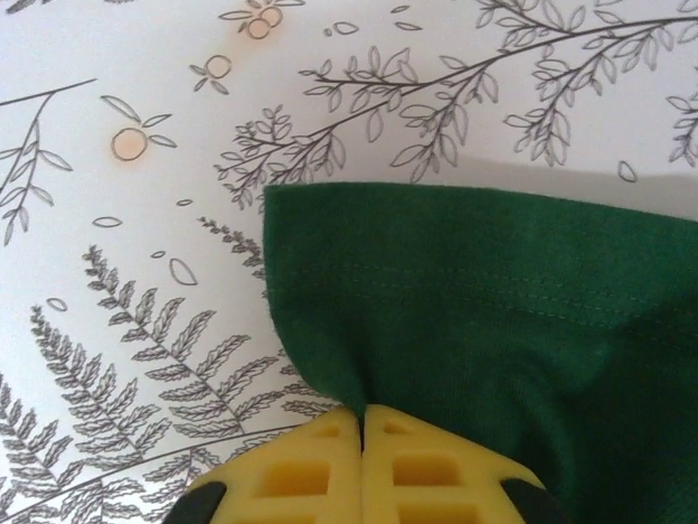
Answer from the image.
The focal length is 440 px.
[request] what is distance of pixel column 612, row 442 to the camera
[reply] Its depth is about 3 in.
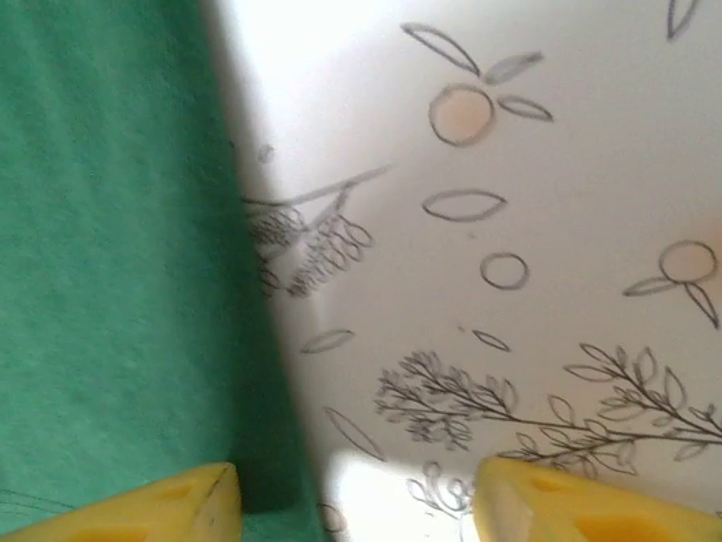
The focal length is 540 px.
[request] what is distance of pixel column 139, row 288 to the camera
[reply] Its depth is about 4 in.
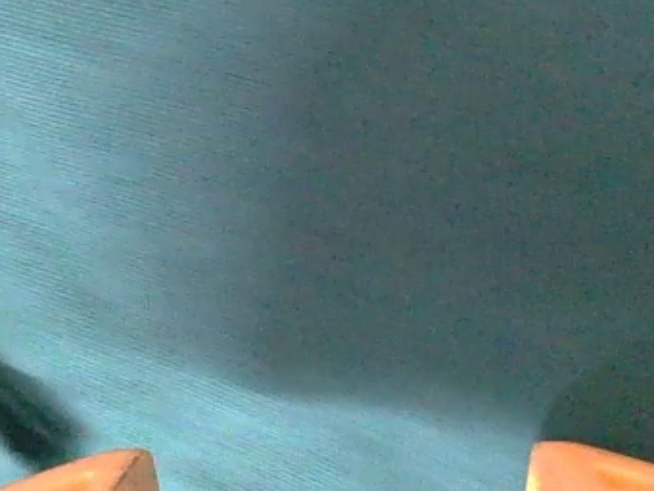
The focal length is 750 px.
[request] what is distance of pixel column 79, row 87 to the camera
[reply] Its depth is about 4 in.
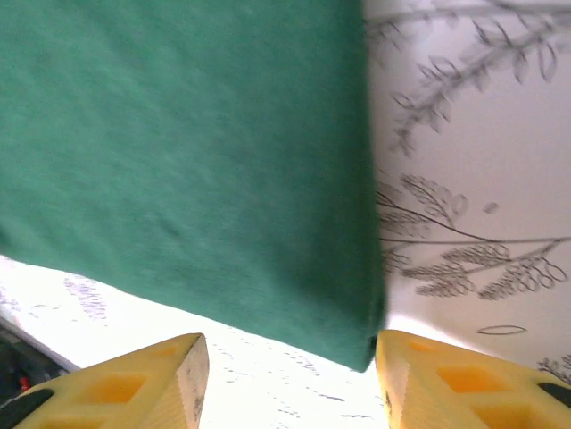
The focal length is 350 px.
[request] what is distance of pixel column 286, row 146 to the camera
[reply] Its depth is about 4 in.
